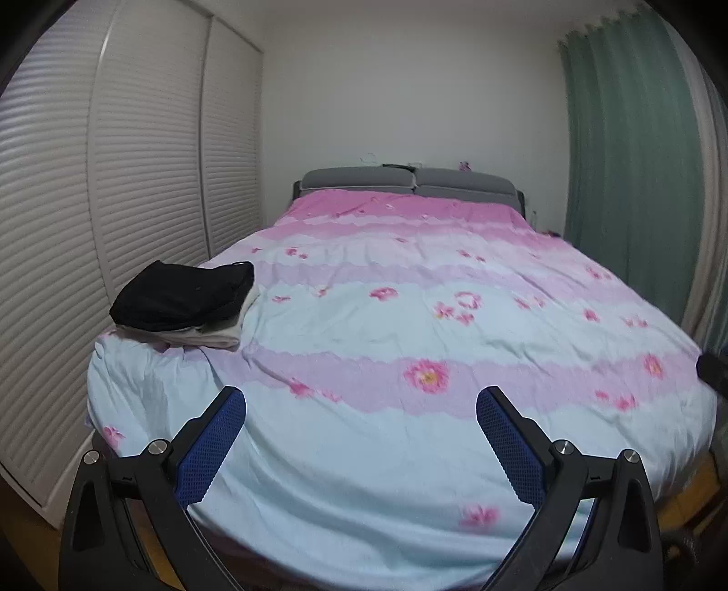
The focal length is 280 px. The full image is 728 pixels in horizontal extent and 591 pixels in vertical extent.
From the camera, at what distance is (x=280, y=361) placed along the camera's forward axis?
1.544ft

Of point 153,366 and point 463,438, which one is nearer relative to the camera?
point 463,438

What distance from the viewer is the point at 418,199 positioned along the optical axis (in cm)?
170.4

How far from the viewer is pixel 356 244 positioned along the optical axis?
940 mm

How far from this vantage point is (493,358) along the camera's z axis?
1.563 ft

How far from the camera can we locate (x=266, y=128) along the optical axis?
2120mm

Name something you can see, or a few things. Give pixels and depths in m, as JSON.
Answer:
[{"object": "bed", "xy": [409, 454], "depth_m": 0.292}, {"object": "pants", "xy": [181, 296], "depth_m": 0.507}]

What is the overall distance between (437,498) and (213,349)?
1.544ft

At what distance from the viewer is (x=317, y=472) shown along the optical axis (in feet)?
0.854

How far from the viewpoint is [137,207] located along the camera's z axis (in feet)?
3.186

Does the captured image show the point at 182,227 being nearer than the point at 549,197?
Yes

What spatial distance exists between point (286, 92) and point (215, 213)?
1.391m

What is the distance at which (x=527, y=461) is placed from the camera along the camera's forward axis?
0.213ft

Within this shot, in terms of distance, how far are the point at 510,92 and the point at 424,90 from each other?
829 mm

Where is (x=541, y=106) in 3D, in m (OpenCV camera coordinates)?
(1.692, -1.882, 1.653)

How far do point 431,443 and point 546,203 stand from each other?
2.716 metres

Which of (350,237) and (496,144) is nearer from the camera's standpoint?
(350,237)

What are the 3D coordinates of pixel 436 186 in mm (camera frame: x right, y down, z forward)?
(604, -965, 1997)
